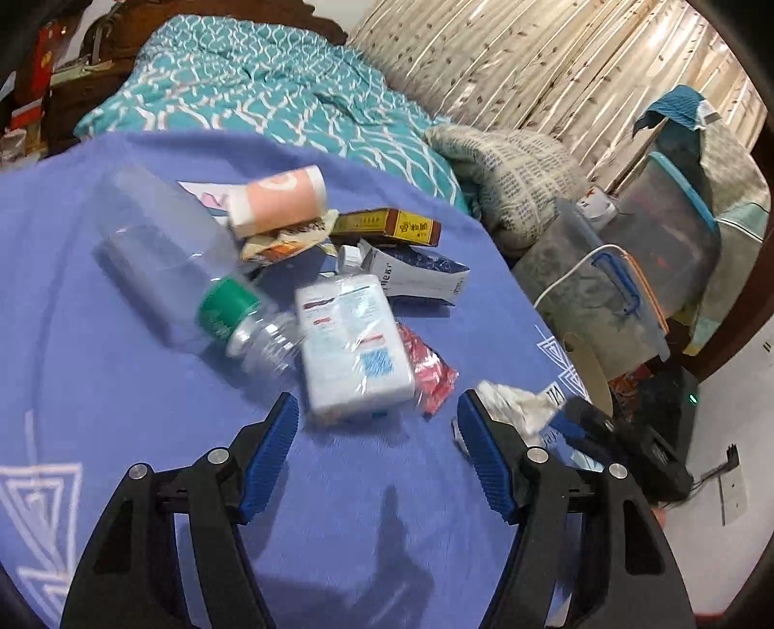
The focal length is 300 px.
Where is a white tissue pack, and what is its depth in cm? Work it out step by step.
Pixel: (356, 349)
Endpoints: (301, 359), (399, 332)
Span in the image = √((399 - 301)² + (359 - 332)²) = 102 px
Actual span ≈ 6.2 cm
Depth = focal length × actual span / span in the image = 300 × 6.2 / 102 = 18.2 cm
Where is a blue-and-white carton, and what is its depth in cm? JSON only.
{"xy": [416, 276], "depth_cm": 25.9}
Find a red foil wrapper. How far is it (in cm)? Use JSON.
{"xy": [431, 370], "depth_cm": 23.4}
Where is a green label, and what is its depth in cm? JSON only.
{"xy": [229, 309], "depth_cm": 13.8}
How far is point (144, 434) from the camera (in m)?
0.115
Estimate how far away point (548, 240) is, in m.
0.613
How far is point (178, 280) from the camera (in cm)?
13.9
